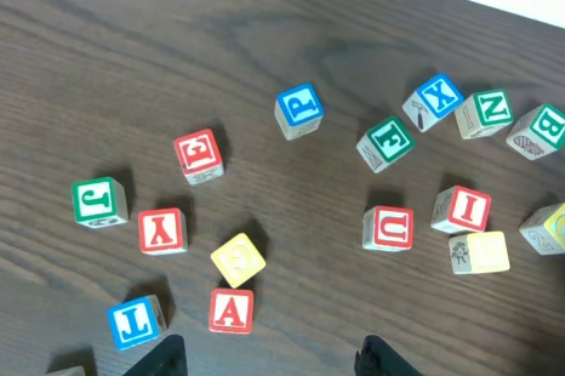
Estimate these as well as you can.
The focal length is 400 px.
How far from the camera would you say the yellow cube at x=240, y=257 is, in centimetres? ~28.6 centimetres
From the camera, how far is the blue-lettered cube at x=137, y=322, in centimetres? ~27.5 centimetres
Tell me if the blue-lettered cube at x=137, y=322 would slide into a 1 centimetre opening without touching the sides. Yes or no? No
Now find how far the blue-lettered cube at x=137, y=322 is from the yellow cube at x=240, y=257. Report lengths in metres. ~0.084 metres
